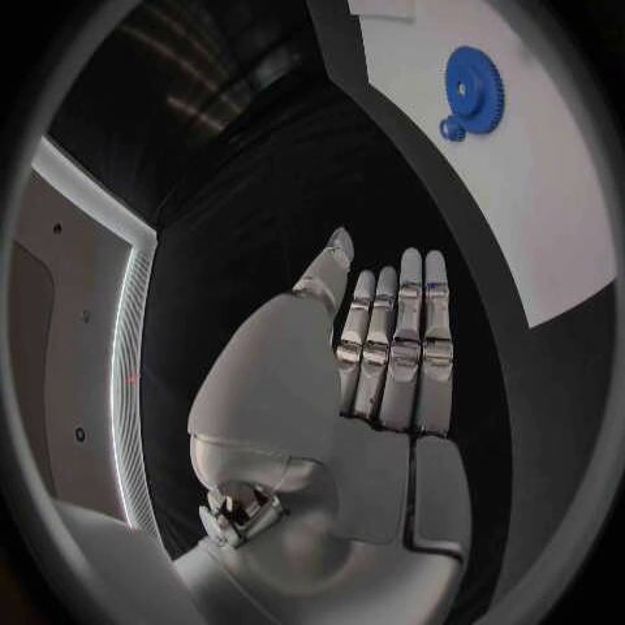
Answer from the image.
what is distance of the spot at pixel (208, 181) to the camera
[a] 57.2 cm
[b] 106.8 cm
b
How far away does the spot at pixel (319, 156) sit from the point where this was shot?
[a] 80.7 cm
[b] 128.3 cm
a
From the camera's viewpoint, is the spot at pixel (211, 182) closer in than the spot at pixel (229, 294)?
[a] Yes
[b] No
b
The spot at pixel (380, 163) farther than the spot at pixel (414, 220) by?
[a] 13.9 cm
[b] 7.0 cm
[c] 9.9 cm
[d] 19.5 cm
a
